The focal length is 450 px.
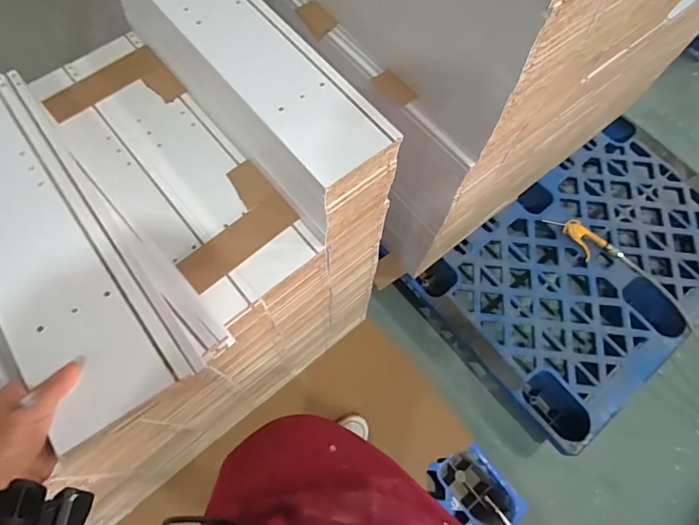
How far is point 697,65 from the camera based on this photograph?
1.73 metres

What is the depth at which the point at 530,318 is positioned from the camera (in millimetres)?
1266

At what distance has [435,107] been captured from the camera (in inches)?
29.16

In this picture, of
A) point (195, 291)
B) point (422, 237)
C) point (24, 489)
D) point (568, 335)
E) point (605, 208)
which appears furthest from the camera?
point (605, 208)

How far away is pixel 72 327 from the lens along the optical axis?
1.428 ft

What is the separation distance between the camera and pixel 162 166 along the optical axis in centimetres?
71.7

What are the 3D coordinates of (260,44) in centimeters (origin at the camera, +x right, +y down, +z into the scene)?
(-11.8, -28.9, 60.0)

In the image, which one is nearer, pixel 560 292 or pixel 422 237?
pixel 422 237

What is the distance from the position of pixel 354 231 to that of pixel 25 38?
2.25m

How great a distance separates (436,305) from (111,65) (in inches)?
37.28

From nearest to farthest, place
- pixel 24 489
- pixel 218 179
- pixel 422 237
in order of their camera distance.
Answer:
pixel 24 489 < pixel 218 179 < pixel 422 237

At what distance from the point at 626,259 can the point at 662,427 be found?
491mm

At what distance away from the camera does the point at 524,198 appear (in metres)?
1.41

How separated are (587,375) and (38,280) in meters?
1.26

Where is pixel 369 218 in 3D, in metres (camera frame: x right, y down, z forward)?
(0.031, -0.069, 0.708)

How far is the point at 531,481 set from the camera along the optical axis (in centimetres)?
127.1

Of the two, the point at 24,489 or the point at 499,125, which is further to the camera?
the point at 499,125

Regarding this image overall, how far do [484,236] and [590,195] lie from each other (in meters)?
0.37

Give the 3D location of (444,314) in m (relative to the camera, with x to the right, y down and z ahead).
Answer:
(0.268, 0.146, 1.277)

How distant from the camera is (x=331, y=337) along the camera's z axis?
1.13 m

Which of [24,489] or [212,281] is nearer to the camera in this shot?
[24,489]

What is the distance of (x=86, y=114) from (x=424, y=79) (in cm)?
55.9

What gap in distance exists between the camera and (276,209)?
2.260ft
